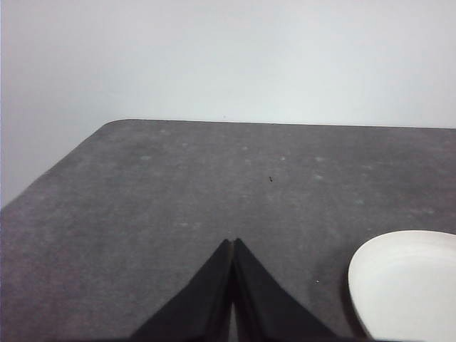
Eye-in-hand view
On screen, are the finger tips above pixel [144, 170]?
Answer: No.
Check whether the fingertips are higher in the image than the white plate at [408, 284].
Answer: Yes.
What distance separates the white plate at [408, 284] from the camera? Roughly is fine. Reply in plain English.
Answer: The white plate at [408, 284] sits about 12 inches away.
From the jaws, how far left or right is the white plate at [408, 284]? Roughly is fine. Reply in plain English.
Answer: Looks like 6 inches right.
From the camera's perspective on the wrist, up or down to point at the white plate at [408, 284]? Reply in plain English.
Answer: That's a move down.
